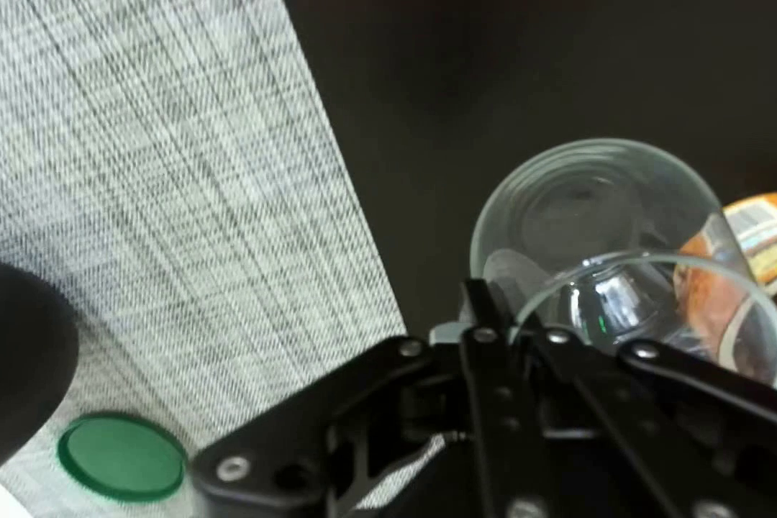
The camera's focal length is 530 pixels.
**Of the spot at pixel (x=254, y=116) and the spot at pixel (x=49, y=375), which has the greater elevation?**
spot at pixel (x=49, y=375)

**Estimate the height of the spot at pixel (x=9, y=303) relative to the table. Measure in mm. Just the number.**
42

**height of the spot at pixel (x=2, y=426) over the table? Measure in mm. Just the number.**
84

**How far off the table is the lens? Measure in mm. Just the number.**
244

